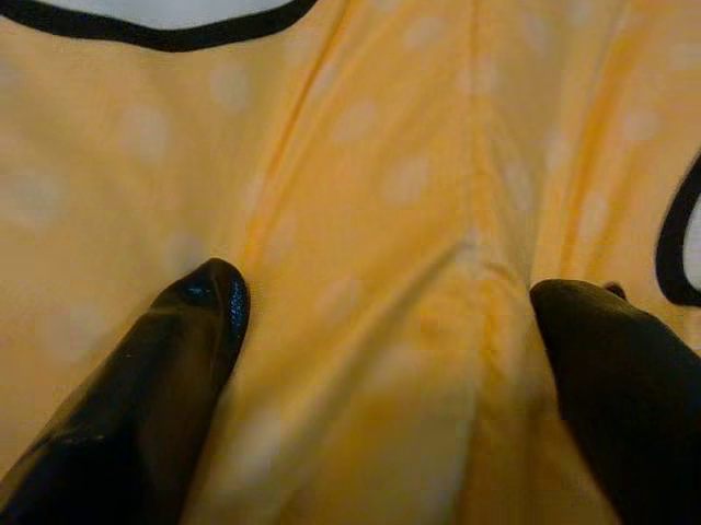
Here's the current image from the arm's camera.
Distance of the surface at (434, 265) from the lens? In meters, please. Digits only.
0.09
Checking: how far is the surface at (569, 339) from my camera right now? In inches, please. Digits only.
3
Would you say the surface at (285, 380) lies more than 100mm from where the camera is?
Nope.
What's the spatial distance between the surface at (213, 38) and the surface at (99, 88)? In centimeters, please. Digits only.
3
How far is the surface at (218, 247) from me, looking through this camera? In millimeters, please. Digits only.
100
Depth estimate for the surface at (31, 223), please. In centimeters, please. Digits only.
9
